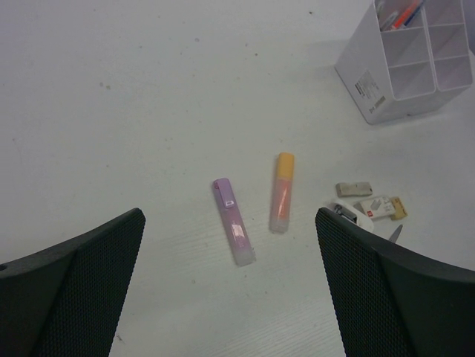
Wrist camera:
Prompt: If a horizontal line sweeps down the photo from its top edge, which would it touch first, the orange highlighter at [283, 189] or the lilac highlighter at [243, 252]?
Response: the orange highlighter

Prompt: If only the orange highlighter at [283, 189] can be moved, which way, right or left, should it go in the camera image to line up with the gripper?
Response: left

